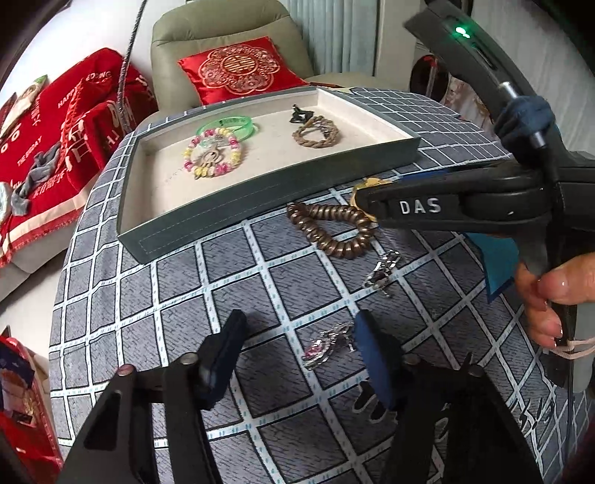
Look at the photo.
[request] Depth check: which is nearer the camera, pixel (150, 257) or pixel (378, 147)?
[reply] Pixel (150, 257), I think.
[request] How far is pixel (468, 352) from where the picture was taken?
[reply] It's 10.8 cm away.
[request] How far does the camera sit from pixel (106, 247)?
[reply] It's 16.0 cm away.
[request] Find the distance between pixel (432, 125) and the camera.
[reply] Pixel (432, 125) sits about 31.3 cm away.
